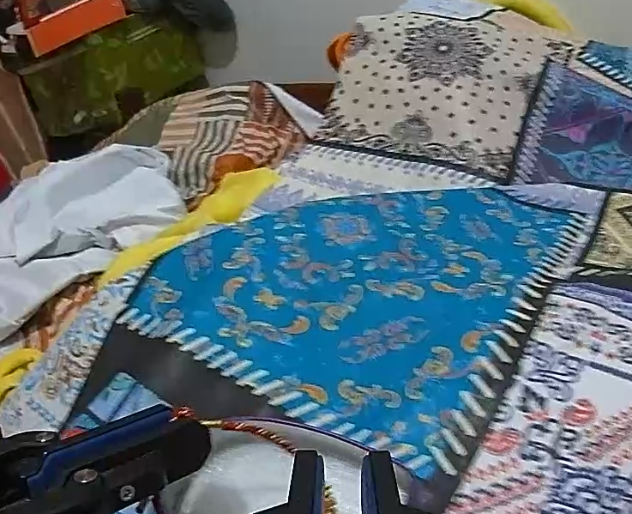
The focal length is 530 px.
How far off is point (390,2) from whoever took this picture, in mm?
1366 mm.

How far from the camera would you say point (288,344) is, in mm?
269 mm from the camera.

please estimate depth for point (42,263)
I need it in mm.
About 646 mm from the camera.

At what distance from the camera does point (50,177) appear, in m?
I'd say 0.83 m.

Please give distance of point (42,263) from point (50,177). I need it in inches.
Around 10 in, point to point.

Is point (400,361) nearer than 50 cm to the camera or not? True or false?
True

